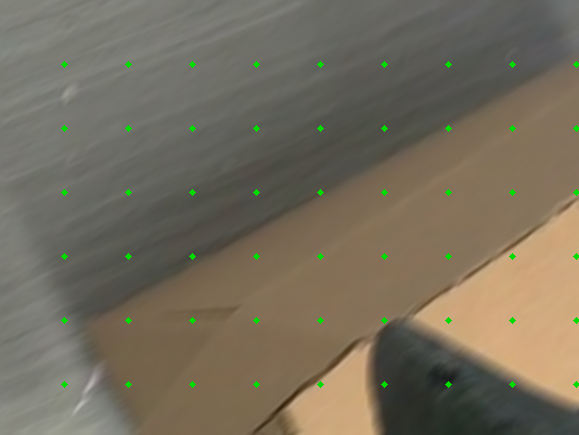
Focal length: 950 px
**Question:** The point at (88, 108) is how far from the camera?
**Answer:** 39.6 centimetres

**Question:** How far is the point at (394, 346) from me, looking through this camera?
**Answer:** 14.0 centimetres

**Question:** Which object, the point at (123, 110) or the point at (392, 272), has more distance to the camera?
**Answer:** the point at (123, 110)

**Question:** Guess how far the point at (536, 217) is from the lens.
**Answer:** 19.6 centimetres

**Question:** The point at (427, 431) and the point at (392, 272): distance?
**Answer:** 7.9 centimetres

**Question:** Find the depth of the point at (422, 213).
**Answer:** 23.1 centimetres

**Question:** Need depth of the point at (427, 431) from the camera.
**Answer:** 12.6 centimetres

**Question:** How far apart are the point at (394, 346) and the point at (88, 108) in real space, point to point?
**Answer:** 28.3 centimetres

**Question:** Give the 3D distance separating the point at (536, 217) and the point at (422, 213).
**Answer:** 3.9 centimetres

